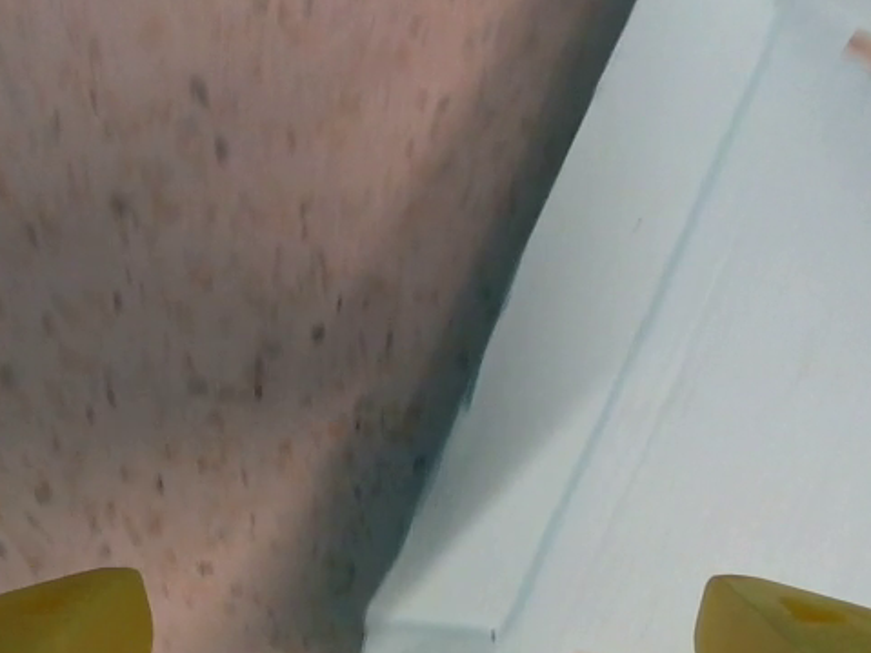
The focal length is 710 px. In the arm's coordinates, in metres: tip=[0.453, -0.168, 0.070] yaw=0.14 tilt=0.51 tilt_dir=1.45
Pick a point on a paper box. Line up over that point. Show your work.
Paper box: at (742, 368)
Spot straight below the gripper: (388, 520)
Gap right in the picture: about 0.077 m
Gap up in the picture: about 0.031 m
Picture right, in the arm's axes = (cos(yaw), sin(yaw)) = (cos(0.14), sin(0.14)) = (0.990, 0.140)
Picture up, in the arm's axes = (-sin(yaw), cos(yaw)) = (-0.140, 0.990)
Move = gap right * picture right + gap up * picture up = 0.077 * (0.990, 0.140) + 0.031 * (-0.140, 0.990) = (0.072, 0.041) m
New position = tip + move = (0.453, -0.168) + (0.072, 0.041) = (0.525, -0.127) m
Distance to move = sqrt(0.072^2 + 0.041^2) = 0.083 m
Lined up before moving (within 0.02 m)? 0.083 >= 0.02, so no
